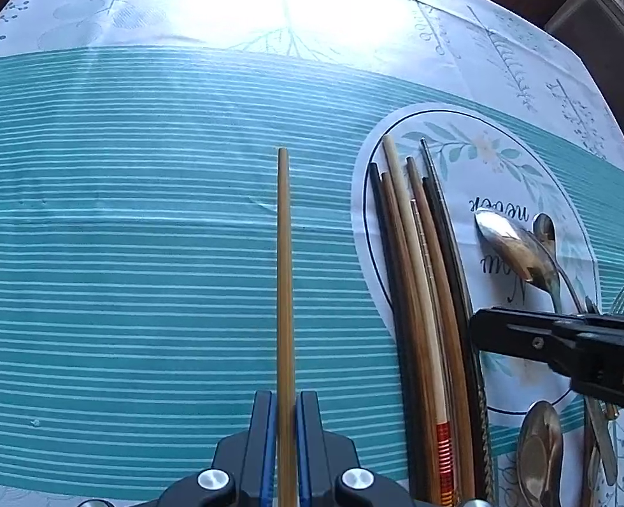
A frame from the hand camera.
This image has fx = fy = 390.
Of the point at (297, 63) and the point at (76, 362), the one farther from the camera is the point at (297, 63).
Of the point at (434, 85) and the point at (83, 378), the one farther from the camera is the point at (434, 85).
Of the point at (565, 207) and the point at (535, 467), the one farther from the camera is the point at (565, 207).
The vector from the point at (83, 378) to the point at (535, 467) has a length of 11.1in.
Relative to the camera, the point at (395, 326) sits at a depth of 9.3in.
